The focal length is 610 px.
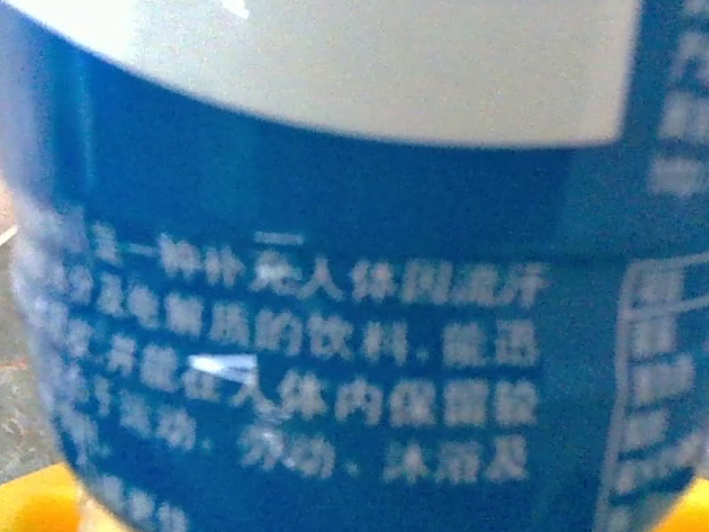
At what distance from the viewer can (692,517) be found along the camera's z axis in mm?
66

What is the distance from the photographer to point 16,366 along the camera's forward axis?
46.0cm

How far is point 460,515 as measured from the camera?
0.052m

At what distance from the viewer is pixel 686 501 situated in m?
0.070

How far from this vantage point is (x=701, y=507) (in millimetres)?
68

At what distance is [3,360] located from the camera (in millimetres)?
467
